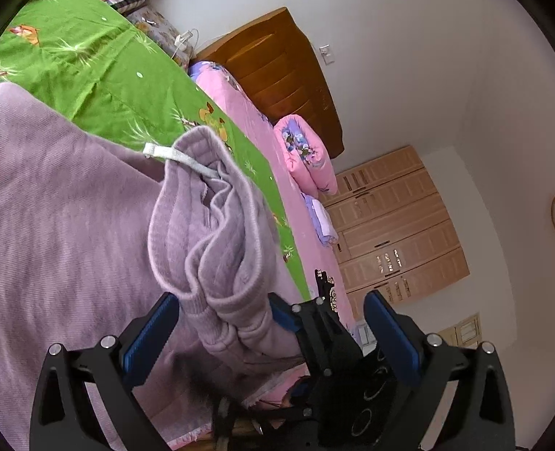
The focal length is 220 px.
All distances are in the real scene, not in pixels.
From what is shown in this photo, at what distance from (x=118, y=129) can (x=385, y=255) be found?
2.923 m

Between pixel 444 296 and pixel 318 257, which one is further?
pixel 444 296

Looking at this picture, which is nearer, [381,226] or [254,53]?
[254,53]

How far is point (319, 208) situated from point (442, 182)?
2402 millimetres

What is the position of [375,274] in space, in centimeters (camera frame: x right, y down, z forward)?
(124.1, 61.1, 260.6)

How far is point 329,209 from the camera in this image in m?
3.010

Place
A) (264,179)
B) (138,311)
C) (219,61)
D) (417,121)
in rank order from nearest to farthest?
(138,311)
(264,179)
(219,61)
(417,121)

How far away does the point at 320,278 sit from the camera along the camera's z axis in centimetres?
106.9

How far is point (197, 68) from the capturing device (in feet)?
3.248

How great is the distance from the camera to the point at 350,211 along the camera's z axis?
2908mm

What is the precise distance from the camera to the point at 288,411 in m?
0.113

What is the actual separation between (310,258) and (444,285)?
2341 millimetres

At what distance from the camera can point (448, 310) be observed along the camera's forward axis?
2.298m

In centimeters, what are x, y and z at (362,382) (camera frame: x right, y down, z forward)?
(6.3, 11.3, 12.4)

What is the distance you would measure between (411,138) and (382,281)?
6.591 feet

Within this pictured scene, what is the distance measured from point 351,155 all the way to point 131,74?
2.867 m

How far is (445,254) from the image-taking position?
7.498 ft

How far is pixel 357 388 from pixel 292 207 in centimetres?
107.8

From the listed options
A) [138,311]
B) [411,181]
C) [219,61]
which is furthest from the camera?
[411,181]

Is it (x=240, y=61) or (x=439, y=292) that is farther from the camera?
(x=439, y=292)

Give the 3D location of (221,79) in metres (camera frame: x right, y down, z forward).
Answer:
(-0.285, -0.764, 0.963)

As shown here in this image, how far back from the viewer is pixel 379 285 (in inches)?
100.33

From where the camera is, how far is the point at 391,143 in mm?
2643
